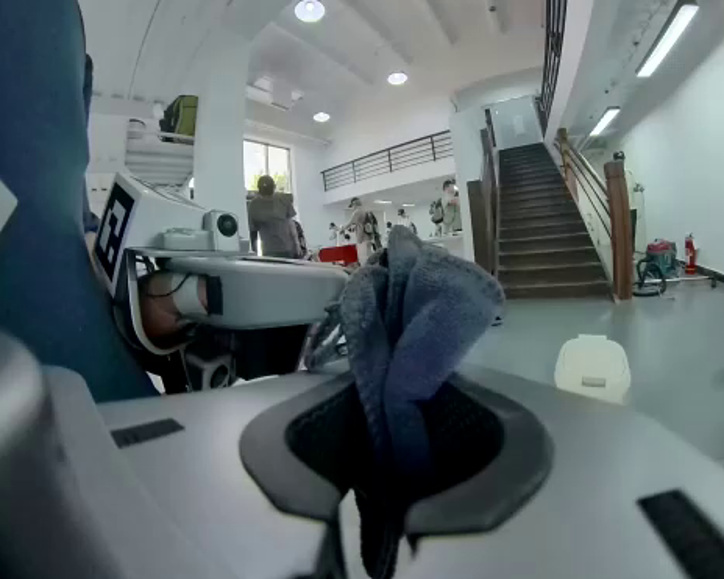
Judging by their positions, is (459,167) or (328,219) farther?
(328,219)

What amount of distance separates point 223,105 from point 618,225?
10.284ft

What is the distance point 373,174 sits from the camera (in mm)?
7005

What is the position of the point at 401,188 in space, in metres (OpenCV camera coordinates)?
(1.162, -3.102, 6.697)

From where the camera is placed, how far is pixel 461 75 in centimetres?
437.5

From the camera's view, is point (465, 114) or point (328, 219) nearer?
point (465, 114)

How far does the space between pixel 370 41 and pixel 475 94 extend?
3.346m

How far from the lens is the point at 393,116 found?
5.939 metres

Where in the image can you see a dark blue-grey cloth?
(398,367)

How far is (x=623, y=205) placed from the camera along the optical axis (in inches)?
45.98

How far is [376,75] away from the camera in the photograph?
16.664ft

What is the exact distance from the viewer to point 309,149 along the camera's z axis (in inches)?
294.00

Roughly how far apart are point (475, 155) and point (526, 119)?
4.895 metres

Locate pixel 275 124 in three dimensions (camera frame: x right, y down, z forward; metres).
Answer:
(-2.798, -4.749, 5.938)

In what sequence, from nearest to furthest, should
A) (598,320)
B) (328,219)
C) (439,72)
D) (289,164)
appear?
(598,320) → (439,72) → (289,164) → (328,219)

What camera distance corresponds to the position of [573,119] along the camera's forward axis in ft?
6.678

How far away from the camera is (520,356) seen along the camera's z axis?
1275 mm

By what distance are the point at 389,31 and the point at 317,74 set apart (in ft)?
7.259
